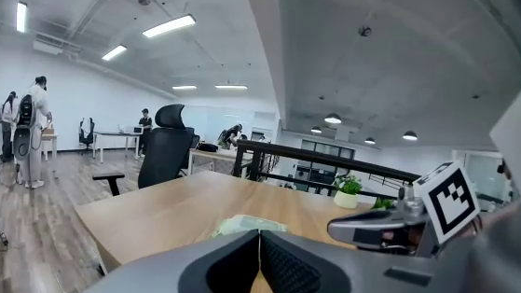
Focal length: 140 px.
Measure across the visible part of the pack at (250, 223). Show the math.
Real size ≈ 15.0 cm
Edge pixels: (217, 226), (279, 222)
Apparent size = √((279 − 217)² + (226 − 222)²) = 62 px
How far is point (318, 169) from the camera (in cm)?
618.0
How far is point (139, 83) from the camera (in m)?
3.872
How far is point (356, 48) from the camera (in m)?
2.209
